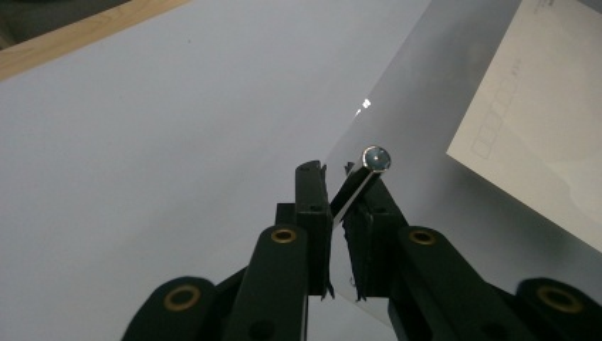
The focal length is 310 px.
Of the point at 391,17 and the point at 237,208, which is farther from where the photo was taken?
the point at 391,17

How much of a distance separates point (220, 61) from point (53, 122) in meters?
0.14

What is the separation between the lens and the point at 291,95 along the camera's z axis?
26.0cm

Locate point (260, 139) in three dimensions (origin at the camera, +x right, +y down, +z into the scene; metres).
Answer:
(-0.031, -0.024, 0.237)

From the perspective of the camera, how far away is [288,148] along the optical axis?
0.23 metres

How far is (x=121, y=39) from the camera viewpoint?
29.6 centimetres

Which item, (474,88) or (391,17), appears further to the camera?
(391,17)

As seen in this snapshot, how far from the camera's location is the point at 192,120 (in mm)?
247

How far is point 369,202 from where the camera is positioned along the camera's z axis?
0.08 m

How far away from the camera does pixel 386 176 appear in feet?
0.73

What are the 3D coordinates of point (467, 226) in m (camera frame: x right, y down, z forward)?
(0.111, 0.037, 0.204)

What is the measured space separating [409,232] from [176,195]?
180 mm

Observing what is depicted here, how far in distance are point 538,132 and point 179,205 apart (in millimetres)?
271

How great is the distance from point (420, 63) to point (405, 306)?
0.852 ft

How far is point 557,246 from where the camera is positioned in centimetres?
19.7

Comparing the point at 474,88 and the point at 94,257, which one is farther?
the point at 474,88

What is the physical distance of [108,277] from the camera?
0.19 metres
